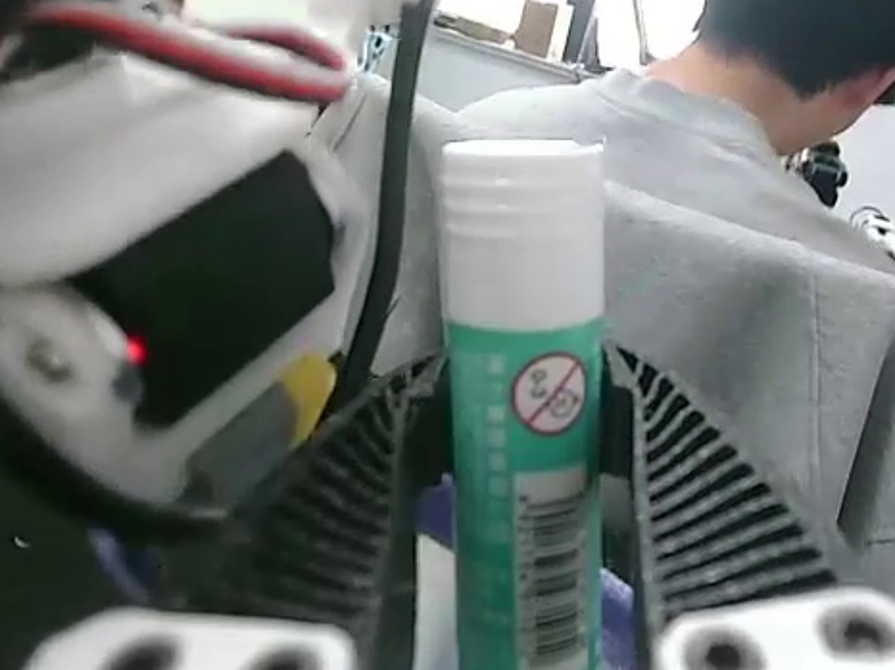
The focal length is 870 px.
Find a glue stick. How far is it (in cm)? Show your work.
Pixel: (525, 340)
Opposite edges: (452, 412), (598, 412)
Size in the image = 598 - 452 = 146 px
True size ≈ 2.1 cm
Depth = focal length · true size / size in the image = 870 · 2.1 / 146 = 12.5 cm
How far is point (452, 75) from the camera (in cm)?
212.4
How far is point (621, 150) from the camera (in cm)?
56.9
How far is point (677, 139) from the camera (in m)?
0.569
